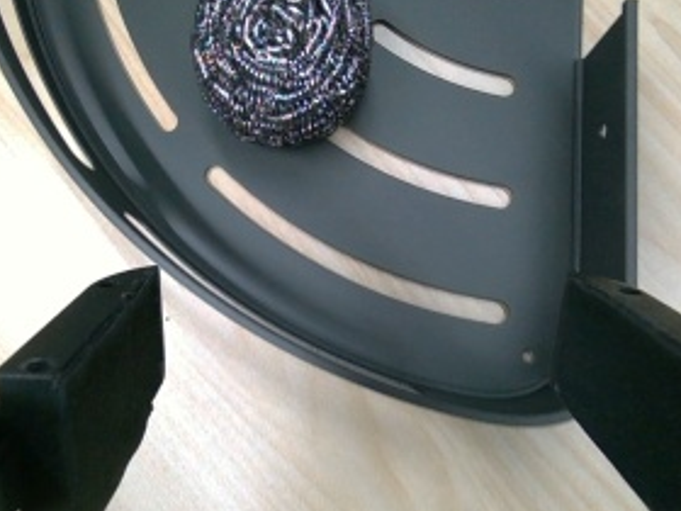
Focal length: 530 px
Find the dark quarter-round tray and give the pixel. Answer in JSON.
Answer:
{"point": [521, 122]}
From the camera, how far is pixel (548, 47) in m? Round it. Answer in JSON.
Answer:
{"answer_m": 0.20}
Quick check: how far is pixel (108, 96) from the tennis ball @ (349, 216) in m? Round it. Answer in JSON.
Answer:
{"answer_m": null}
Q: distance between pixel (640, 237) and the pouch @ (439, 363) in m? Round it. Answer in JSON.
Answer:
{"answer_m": null}
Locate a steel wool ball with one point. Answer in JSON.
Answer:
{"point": [300, 59]}
